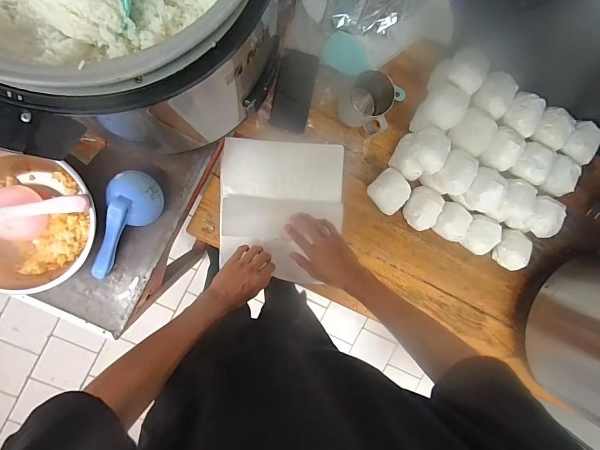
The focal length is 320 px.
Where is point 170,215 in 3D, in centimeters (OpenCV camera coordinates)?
(-24.2, -1.8, 59.6)

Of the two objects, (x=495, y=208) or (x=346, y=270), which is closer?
(x=346, y=270)

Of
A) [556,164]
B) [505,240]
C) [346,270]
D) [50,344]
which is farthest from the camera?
[50,344]

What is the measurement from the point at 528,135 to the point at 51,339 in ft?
5.601

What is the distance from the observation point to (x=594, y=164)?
778 mm

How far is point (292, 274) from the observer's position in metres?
0.648

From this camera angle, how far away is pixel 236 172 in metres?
0.650

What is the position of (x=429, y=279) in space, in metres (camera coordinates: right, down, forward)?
(0.299, 0.125, 0.738)

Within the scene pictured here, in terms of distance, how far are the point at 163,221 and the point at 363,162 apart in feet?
1.374

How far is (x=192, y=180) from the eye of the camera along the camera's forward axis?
0.593 metres

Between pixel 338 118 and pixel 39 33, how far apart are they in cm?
48.6

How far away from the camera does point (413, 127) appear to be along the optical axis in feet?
2.226

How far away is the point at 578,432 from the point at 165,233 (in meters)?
1.152

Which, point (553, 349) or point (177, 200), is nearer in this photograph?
point (177, 200)

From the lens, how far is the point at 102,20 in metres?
0.301

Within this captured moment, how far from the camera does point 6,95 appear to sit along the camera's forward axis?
0.279 metres

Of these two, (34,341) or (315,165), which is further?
(34,341)

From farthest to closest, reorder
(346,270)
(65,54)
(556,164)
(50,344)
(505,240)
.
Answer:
(50,344) > (505,240) > (556,164) > (346,270) > (65,54)

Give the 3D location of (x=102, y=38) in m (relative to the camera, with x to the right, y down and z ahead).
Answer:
(-0.192, -0.181, 0.310)

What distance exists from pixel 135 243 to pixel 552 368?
0.888 meters

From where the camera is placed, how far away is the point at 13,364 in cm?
125.3

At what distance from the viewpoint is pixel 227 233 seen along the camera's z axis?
0.650 m

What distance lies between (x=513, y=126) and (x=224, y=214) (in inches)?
24.14
